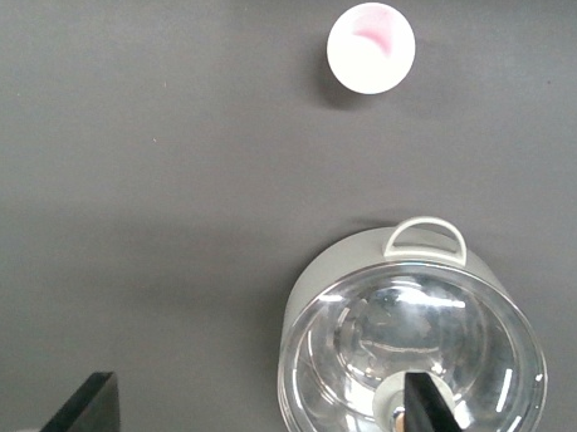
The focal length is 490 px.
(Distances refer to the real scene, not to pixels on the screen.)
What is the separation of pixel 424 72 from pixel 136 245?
37.8 cm

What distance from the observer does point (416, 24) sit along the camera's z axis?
0.50 metres

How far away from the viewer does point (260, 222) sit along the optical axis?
558mm

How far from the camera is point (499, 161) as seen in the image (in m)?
0.52

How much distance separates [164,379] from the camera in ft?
2.00

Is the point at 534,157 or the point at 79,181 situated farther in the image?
the point at 79,181

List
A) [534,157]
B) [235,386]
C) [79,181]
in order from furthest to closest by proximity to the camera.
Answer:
[235,386]
[79,181]
[534,157]

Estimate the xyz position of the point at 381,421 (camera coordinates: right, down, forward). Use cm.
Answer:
(7.8, 17.2, 40.7)

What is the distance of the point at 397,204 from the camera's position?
21.33 inches

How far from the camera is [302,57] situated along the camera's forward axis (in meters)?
0.52

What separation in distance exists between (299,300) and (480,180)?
238 millimetres

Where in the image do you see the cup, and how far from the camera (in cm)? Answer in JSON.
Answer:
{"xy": [370, 47], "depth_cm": 50.2}

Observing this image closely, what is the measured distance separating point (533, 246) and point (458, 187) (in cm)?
10.9

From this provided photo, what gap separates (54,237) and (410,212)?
420 mm

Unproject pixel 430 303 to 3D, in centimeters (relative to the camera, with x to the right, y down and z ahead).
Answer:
(15.5, 9.6, 53.2)

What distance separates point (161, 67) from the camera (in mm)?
528

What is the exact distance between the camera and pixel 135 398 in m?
0.62

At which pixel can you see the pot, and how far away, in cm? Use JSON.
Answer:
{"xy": [412, 361], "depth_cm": 55.1}
